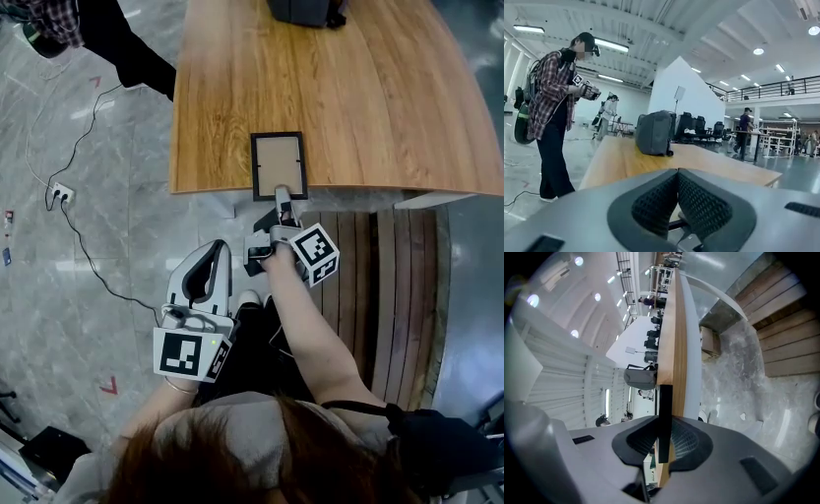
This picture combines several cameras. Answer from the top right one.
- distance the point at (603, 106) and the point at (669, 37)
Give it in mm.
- It comes to 2748 millimeters.
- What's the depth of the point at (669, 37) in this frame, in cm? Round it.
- 216 centimeters, roughly.
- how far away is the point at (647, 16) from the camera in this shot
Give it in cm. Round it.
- I'd say 183 centimeters.
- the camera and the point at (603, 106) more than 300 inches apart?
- Nope.
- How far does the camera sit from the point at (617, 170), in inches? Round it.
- The camera is 18 inches from the point at (617, 170).
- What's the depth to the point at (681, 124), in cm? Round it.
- Depth: 395 centimeters.
